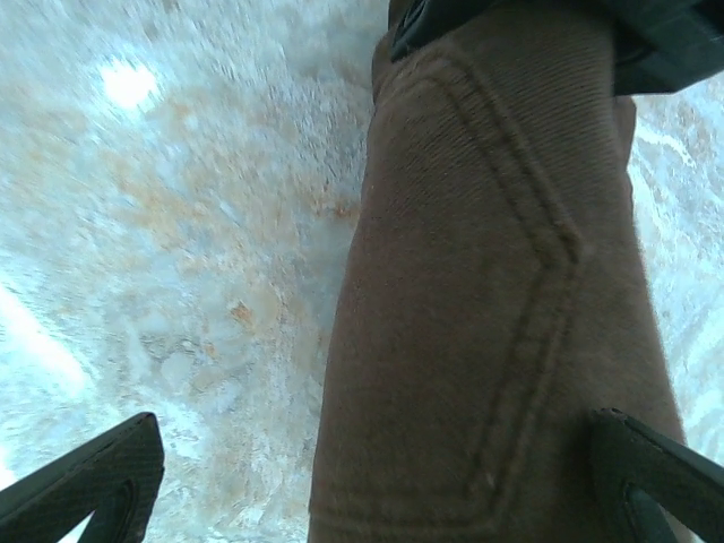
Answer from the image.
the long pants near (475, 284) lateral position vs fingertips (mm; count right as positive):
+24
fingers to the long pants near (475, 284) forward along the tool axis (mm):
23
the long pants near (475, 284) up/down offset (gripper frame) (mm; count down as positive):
-25
